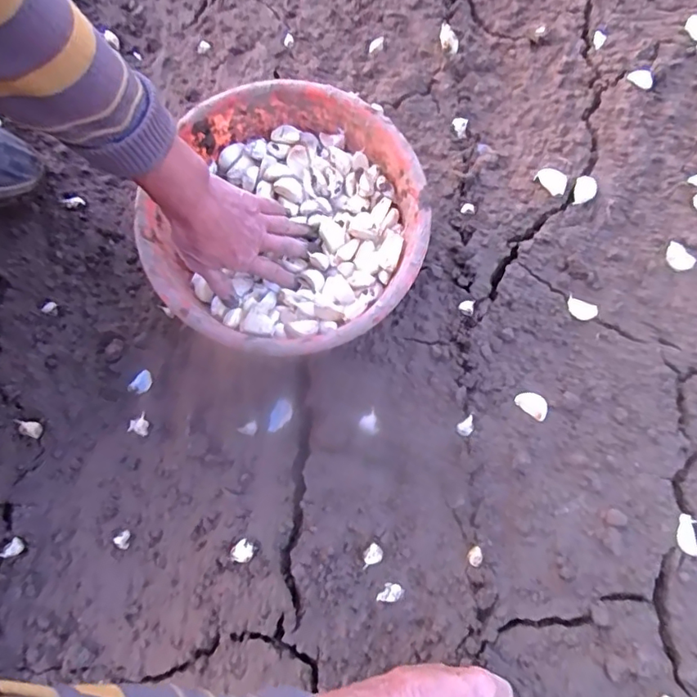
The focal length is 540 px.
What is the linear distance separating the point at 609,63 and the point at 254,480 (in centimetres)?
67.5

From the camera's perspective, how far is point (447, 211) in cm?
64.0

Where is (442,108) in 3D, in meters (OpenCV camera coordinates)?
(0.120, -0.306, 0.683)

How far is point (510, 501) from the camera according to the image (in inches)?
21.29

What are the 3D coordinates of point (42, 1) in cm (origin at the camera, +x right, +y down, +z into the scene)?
(-16.8, -19.1, 29.5)

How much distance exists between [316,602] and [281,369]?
23.4cm

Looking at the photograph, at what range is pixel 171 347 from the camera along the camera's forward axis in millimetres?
609

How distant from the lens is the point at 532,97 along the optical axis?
2.260 feet

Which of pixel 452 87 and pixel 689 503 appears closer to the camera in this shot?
pixel 689 503

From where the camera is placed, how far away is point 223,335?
504mm

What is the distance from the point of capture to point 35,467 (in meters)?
0.570

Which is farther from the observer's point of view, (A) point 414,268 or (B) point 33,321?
(B) point 33,321

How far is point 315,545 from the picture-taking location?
0.530 meters

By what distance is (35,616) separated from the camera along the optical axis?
526 mm

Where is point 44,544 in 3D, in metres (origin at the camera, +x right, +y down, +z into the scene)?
(-0.315, 0.203, 0.555)

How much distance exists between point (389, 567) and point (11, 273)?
0.515 m

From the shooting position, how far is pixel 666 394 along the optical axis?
0.560 m

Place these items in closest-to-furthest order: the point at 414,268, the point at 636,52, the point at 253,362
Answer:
the point at 414,268, the point at 253,362, the point at 636,52

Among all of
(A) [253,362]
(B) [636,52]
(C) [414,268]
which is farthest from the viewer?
(B) [636,52]

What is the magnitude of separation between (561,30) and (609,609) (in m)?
0.697

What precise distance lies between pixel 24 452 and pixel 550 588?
0.554m

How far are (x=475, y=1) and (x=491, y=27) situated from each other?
1.90 inches
